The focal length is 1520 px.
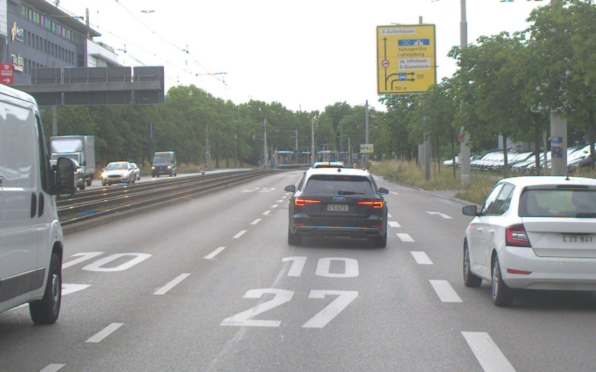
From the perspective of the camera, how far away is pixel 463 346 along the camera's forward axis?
1344cm

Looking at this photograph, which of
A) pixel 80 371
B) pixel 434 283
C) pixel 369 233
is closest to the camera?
pixel 80 371

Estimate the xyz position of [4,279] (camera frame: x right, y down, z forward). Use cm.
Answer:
(-220, 70, 1135)

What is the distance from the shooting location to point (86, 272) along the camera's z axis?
20477mm

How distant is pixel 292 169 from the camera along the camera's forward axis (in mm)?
26194

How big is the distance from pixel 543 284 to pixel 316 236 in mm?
11125

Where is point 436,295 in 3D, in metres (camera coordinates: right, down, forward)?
(1.67, 1.31, 18.32)

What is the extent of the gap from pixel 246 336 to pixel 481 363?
8.16ft

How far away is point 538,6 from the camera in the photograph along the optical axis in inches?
1714

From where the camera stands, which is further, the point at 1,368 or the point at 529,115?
the point at 529,115

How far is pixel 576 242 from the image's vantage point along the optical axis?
15.8 metres

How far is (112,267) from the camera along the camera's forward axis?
70.2 feet

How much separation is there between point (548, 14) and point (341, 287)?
19.8m

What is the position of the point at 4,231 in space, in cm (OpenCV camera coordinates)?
(-220, 34, 1138)

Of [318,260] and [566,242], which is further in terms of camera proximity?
[318,260]

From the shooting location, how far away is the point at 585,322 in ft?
51.9

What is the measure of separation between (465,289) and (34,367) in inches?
339

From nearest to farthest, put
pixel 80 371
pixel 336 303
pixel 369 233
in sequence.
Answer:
pixel 80 371 → pixel 336 303 → pixel 369 233

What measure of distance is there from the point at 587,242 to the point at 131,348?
534cm

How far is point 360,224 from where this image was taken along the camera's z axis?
85.7 feet

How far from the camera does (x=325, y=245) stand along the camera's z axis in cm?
2724

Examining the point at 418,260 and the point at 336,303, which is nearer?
the point at 336,303

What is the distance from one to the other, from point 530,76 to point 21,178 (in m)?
35.6
